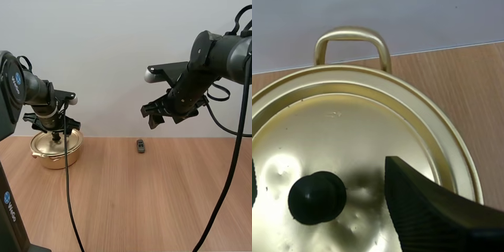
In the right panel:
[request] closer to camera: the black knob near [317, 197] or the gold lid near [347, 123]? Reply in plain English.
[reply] Closer: the black knob
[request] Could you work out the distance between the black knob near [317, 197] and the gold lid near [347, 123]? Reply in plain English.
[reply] About 5.3 centimeters apart.
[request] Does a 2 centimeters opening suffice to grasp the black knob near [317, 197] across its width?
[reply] no
